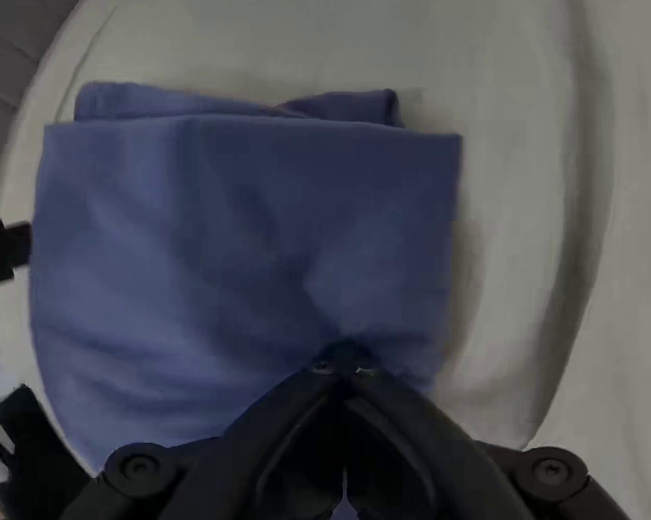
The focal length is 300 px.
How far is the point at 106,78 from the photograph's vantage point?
0.636 feet

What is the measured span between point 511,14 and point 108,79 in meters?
0.31

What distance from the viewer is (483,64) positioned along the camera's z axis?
9.4 centimetres

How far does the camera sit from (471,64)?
0.10 metres

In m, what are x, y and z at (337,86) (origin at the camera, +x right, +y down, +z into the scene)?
(0.004, -0.074, 0.113)

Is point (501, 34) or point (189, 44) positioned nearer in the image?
point (501, 34)

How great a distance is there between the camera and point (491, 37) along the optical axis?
0.300ft

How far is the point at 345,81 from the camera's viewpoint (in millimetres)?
112

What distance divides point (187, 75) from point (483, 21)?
169 mm

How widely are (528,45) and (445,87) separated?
5.0 centimetres

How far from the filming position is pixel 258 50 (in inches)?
5.16

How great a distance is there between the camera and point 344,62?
11.4cm

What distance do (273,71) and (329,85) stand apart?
1.38 inches

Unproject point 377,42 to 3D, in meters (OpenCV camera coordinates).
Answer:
(0.022, -0.098, 0.109)

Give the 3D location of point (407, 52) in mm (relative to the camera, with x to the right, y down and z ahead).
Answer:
(34, -89, 104)

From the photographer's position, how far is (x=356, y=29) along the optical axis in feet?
0.37

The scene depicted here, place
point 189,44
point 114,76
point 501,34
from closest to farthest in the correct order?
point 501,34 < point 189,44 < point 114,76

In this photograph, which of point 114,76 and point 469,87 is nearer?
point 469,87

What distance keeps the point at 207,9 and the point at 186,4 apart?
0.04m

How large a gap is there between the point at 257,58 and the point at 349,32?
0.05 m

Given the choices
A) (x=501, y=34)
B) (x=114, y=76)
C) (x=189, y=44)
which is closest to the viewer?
(x=501, y=34)

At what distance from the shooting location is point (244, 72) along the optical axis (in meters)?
0.13

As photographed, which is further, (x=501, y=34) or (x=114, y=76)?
(x=114, y=76)
